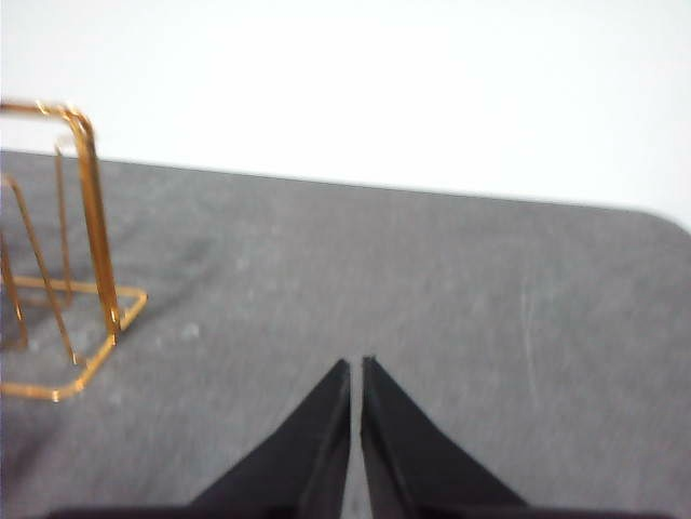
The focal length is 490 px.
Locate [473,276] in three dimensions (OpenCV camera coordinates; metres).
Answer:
(0.120, 0.019, 0.491)

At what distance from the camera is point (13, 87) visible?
0.689 meters

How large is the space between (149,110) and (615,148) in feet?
2.092

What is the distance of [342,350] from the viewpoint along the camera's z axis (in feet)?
1.226

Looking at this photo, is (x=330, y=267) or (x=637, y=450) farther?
(x=330, y=267)

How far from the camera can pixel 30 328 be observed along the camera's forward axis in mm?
372

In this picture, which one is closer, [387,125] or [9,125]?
[387,125]

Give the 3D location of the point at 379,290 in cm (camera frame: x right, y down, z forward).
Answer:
(2.4, 3.0, 45.5)

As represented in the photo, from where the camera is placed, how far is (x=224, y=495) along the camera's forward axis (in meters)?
0.069

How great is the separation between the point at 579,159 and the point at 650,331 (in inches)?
12.13

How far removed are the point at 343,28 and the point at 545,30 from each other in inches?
9.66

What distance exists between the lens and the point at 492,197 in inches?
27.45

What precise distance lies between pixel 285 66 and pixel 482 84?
0.842 ft

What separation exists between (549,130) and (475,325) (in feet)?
1.172

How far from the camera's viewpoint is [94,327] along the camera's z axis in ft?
1.241

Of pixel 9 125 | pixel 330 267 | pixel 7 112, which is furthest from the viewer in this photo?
pixel 9 125

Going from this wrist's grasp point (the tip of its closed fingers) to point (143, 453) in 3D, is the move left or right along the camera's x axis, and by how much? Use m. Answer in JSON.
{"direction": "left", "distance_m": 0.122}

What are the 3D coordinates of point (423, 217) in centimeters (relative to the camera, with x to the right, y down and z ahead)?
(8.8, -5.1, 61.5)

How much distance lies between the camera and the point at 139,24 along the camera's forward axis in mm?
637

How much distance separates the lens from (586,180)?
2.202 ft

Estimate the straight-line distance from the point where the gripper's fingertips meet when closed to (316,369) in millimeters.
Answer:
237

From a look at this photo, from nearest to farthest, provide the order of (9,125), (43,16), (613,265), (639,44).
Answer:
(613,265), (639,44), (43,16), (9,125)

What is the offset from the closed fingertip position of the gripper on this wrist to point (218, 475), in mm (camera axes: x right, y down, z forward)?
(-76, 91, 148)

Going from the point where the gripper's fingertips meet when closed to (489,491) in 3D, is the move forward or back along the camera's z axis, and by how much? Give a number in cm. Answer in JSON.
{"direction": "back", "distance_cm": 5.4}

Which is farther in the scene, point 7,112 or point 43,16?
point 43,16

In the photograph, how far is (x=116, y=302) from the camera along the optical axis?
1.178 ft

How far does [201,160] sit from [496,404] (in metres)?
0.554
